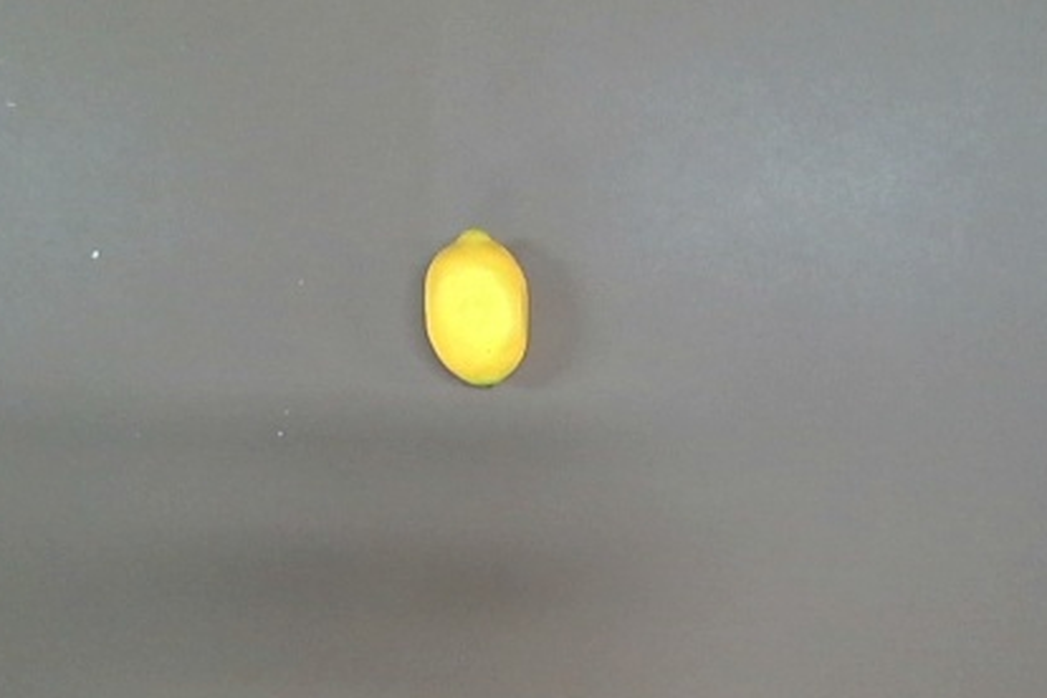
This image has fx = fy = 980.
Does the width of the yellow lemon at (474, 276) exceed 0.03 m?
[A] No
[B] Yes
B
